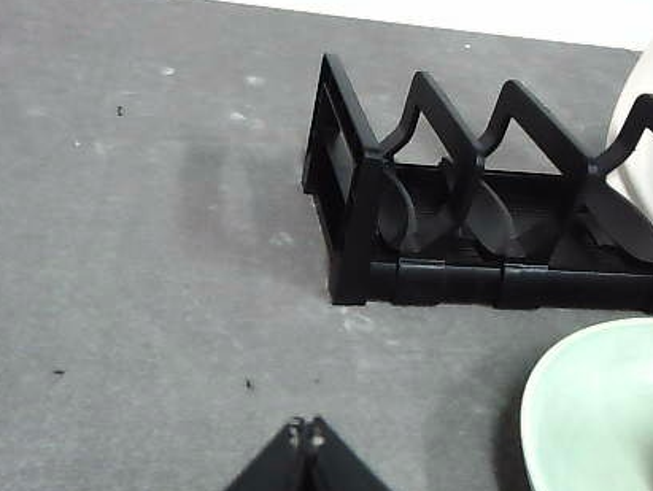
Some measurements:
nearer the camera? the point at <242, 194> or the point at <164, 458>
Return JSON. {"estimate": "point at <164, 458>"}
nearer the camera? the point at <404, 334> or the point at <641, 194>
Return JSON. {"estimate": "point at <404, 334>"}
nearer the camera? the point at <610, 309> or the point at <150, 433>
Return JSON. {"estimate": "point at <150, 433>"}
